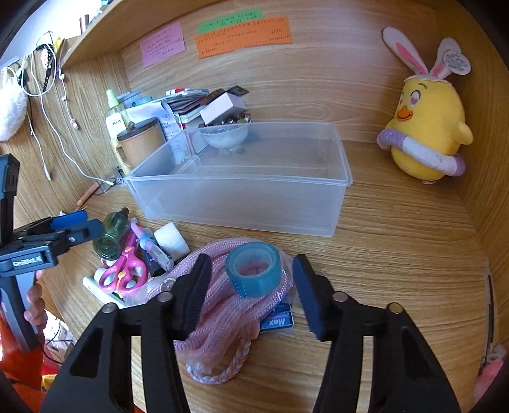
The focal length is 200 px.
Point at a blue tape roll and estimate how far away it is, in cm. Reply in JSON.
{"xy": [262, 284], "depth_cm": 11.8}
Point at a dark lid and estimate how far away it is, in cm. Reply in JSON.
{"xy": [147, 124], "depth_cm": 29.0}
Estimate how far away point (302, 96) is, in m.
0.336
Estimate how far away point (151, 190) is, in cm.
21.6
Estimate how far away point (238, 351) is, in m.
0.116
